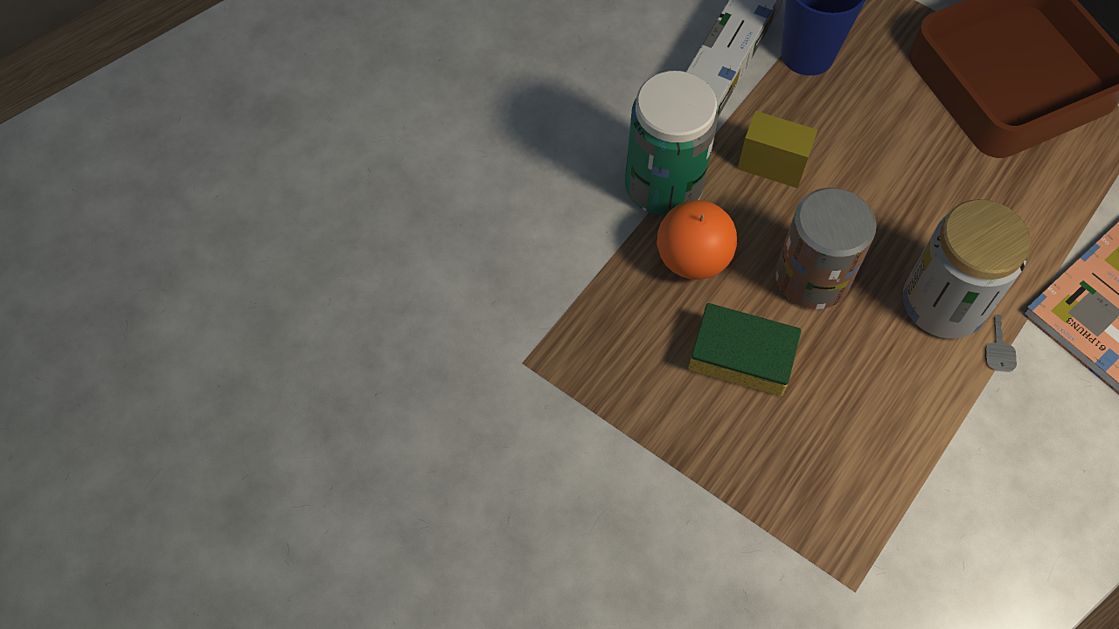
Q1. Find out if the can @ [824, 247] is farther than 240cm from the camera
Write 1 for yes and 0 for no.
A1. 0

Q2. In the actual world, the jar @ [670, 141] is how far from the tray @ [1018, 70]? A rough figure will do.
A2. roughly 46cm

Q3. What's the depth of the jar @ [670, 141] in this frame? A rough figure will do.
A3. roughly 106cm

